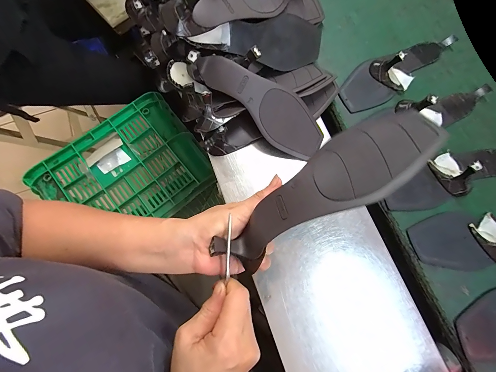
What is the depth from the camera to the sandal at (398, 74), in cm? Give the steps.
Edge pixels: (341, 101), (453, 34)
Real span across the line of sight ≈ 22.9 cm
Apparent span = √((453 - 341)² + (101 - 34)²) = 131 px
Focal length ≈ 260 px
Depth = focal length · real span / apparent span = 260 · 22.9 / 131 = 45.5 cm
